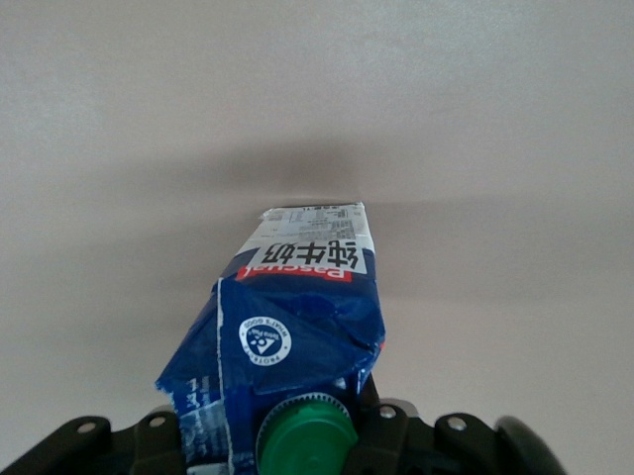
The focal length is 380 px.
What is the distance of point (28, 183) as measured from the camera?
305 mm

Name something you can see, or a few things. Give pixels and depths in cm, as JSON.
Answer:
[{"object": "green cap", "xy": [305, 431], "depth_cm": 10.8}]

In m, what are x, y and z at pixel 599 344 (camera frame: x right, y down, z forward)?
(0.237, 0.090, 0.321)

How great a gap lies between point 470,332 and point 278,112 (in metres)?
0.237

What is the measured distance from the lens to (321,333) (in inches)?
5.00

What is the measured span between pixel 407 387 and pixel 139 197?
0.284 metres

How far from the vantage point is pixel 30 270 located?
33.2cm

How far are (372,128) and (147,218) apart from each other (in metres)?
0.191

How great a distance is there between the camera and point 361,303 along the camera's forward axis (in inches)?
5.45

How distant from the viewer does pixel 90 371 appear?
14.47 inches

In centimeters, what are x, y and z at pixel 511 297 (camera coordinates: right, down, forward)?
(15.7, 4.8, 31.1)

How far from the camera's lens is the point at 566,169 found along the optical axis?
10.77 inches

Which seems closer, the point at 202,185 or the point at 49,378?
the point at 202,185

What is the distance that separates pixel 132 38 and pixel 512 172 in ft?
0.934

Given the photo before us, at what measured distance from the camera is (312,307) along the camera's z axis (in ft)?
0.449

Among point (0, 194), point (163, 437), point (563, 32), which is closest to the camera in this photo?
point (163, 437)

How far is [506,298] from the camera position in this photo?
0.312 meters

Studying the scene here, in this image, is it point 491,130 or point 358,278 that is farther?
point 491,130
